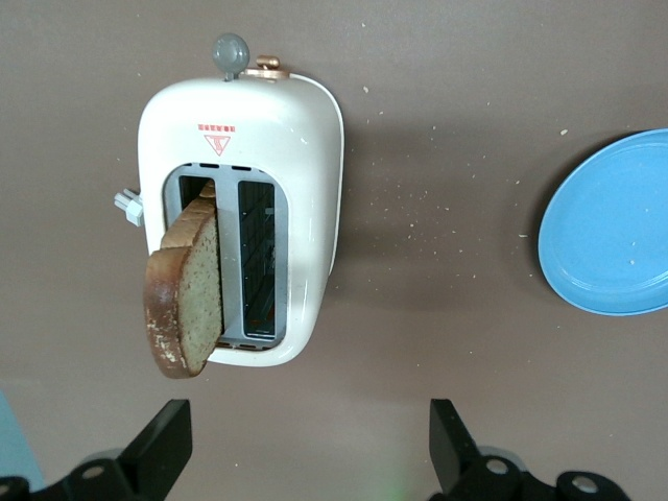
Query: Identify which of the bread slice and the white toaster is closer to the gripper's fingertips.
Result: The bread slice
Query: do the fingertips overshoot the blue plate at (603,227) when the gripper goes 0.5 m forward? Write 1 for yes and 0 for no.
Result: 1
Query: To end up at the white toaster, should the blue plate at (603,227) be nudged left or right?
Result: Left
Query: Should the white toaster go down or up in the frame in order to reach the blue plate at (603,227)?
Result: Down
